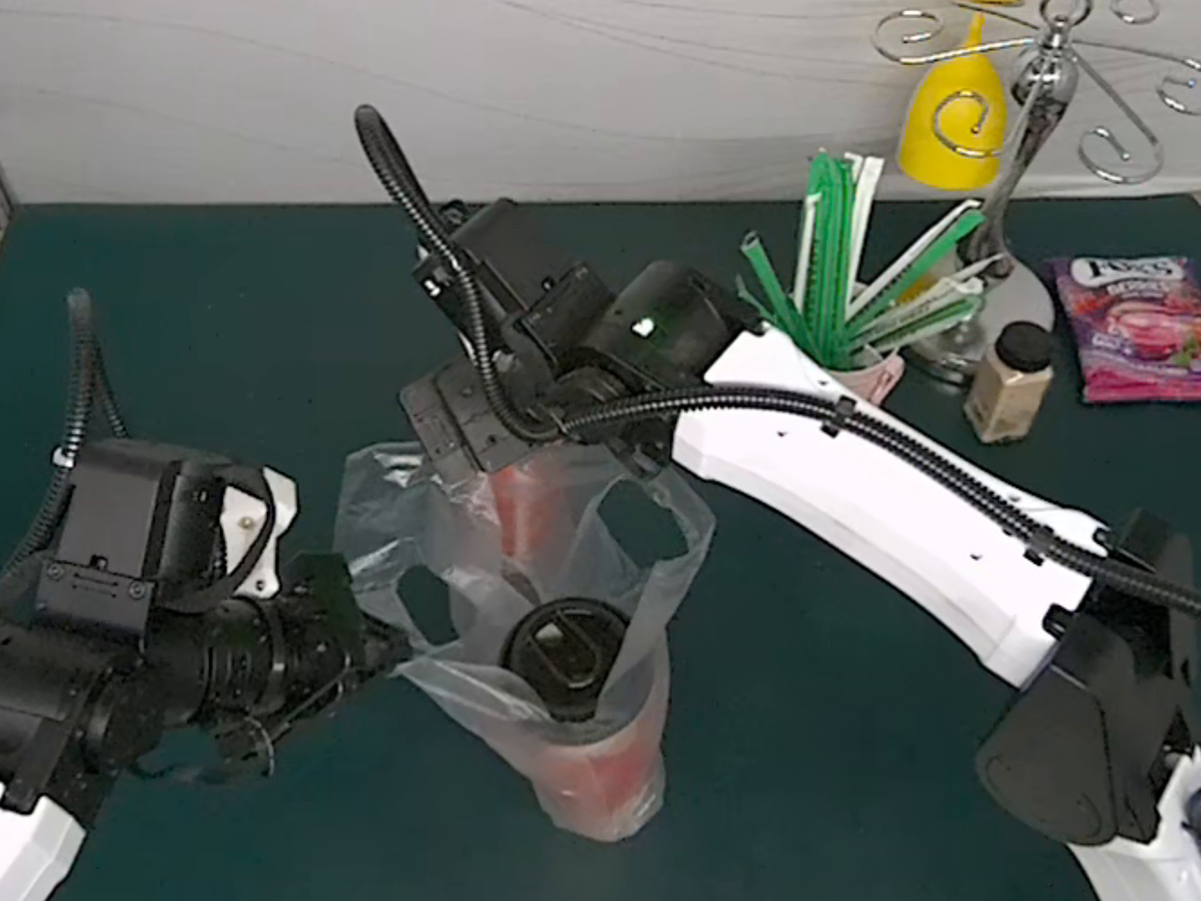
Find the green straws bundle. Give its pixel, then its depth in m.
(839, 323), 1.032 m
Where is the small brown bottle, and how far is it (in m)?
(1009, 388), 1.020 m
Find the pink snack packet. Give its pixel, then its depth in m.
(1142, 330), 1.119 m
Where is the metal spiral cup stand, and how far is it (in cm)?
(996, 291), 110.6 cm
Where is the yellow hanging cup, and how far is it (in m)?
(967, 89), 1.046 m
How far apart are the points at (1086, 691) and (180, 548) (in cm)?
37.3
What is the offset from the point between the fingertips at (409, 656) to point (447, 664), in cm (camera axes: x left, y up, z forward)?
-2.2, -0.1, -1.2
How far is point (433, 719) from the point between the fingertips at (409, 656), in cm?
3.7
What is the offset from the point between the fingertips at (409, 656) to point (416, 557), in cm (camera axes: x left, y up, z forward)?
0.2, 4.5, 5.2
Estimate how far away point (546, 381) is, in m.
0.623
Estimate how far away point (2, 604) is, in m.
0.548
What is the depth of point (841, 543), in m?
0.560
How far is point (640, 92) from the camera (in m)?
1.172
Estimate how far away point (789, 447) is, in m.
0.564
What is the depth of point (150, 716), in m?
0.529
